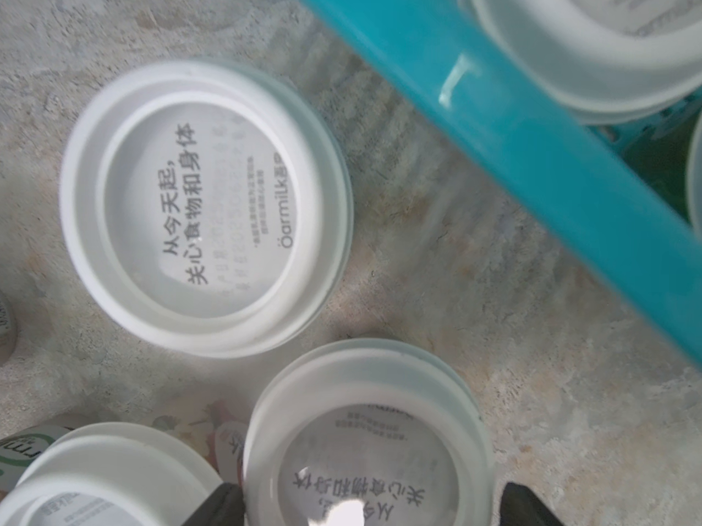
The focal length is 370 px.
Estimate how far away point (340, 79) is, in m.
0.161
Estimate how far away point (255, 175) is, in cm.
9.3
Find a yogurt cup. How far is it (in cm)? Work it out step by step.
Location: (209, 204)
Edge pixels: (186, 351), (225, 63)
Apparent size = √((225 - 186)² + (351 - 63)²) = 291 px
True size ≈ 6.8 cm
Depth = focal length · true size / apparent size = 370 · 6.8 / 291 = 8.6 cm
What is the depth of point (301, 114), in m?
0.089
